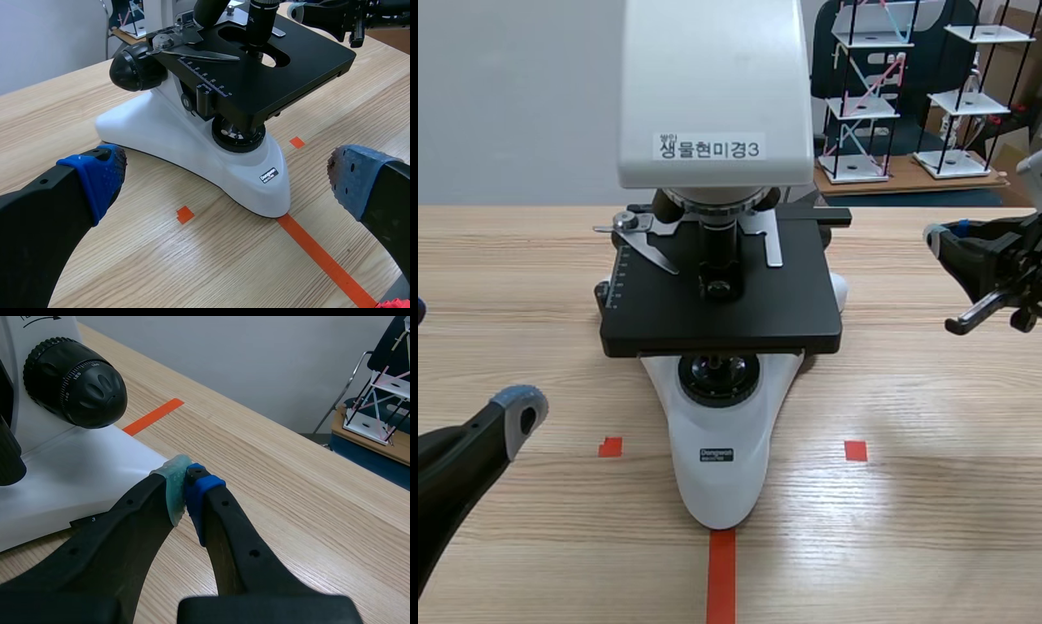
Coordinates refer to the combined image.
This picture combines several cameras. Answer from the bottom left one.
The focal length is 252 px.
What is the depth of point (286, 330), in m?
0.996
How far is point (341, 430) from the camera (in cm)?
87.0
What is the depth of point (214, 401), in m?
0.409
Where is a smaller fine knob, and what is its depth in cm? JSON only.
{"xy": [102, 390], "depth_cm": 16.2}
